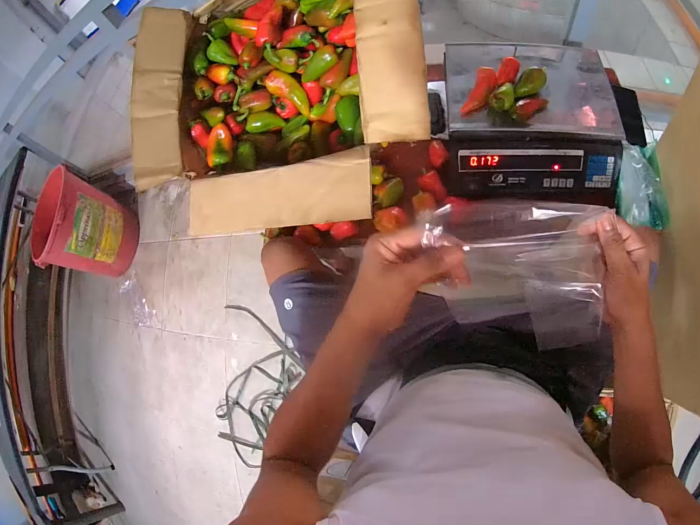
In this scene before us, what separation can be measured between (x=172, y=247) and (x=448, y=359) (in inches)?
55.56

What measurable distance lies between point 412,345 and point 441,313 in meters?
0.066

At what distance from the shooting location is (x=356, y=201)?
396 millimetres

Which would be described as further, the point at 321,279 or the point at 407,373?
the point at 321,279

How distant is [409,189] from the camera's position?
0.606 m

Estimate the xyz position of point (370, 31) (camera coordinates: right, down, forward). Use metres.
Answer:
(0.012, -0.280, 0.336)

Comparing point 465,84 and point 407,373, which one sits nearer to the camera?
point 407,373

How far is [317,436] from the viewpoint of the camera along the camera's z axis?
0.354m

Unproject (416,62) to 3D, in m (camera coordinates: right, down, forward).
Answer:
(0.070, -0.234, 0.335)

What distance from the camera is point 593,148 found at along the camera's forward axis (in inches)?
18.26

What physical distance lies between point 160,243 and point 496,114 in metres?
1.555

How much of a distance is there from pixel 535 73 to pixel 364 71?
1.086ft

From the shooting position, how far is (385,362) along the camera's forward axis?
0.475 metres

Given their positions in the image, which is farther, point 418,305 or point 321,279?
point 321,279

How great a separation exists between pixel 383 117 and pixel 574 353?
416 mm

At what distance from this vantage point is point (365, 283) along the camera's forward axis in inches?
12.23

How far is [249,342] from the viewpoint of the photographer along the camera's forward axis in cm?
118.8

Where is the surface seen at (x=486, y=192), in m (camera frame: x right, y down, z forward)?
(0.247, -0.127, 0.562)

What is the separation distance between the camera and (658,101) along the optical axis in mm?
768

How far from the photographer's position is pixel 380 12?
327mm

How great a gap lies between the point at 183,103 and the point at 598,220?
0.642 metres
